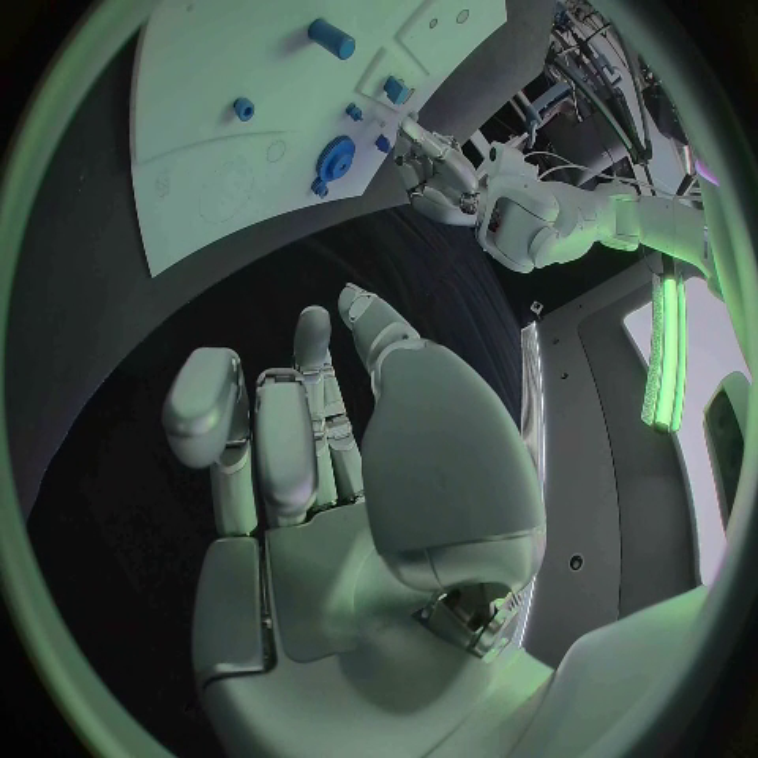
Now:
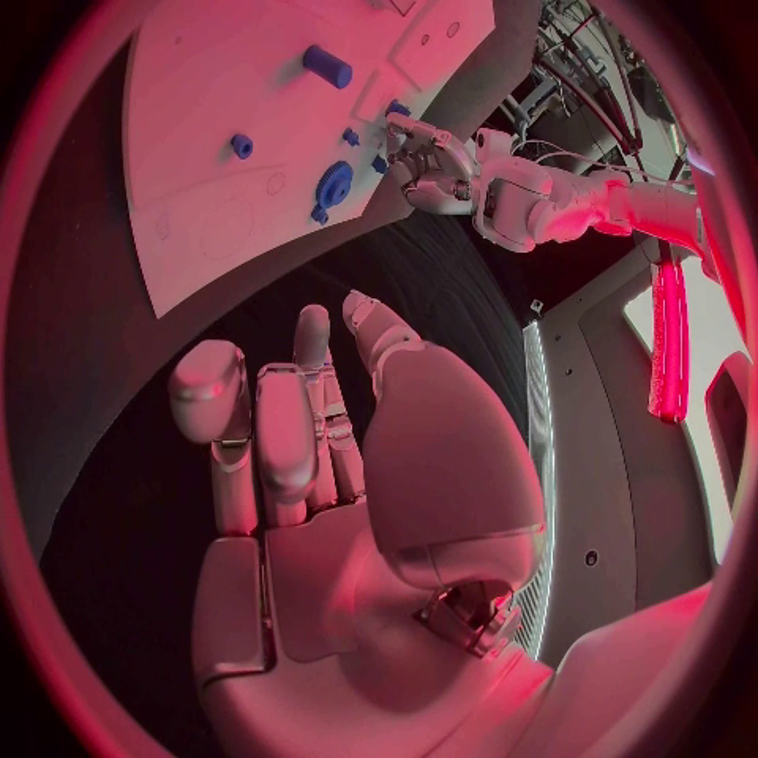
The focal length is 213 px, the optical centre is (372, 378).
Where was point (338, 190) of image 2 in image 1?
[339, 164]
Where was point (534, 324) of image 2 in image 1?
[533, 325]
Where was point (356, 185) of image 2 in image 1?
[358, 162]
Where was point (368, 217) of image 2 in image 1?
[370, 197]
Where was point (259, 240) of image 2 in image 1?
[258, 207]
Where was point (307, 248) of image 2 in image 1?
[306, 222]
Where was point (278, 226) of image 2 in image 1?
[277, 195]
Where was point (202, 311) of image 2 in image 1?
[198, 275]
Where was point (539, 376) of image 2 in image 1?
[534, 377]
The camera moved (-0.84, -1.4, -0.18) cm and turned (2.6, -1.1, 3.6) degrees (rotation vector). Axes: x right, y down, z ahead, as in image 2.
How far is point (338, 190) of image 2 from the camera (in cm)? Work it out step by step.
Match in image 1: (339, 164)
Lens distortion: too large to triangulate
Depth ~ 24.0 cm
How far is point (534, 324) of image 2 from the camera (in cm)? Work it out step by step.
Match in image 1: (533, 325)
Lens distortion: too large to triangulate
Depth ~ 226.6 cm
